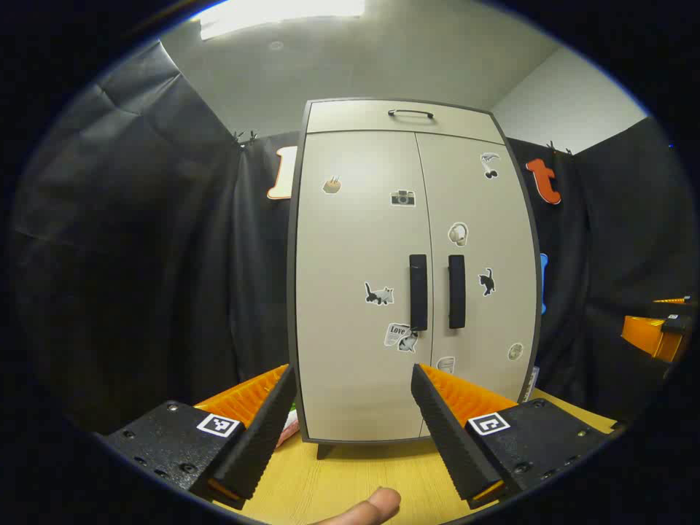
the black handle at x=410, y=113 or point x=204, y=364 nearer to camera -> black handle at x=410, y=113
Looking at this photo, what's the depth of the beige double-door shoe cabinet at x=361, y=240? Answer in millimeters. Digits only. -> 402
Please give distance of point x=325, y=390 from the beige double-door shoe cabinet at x=361, y=240. Answer in millimeters. Digits only. -> 326
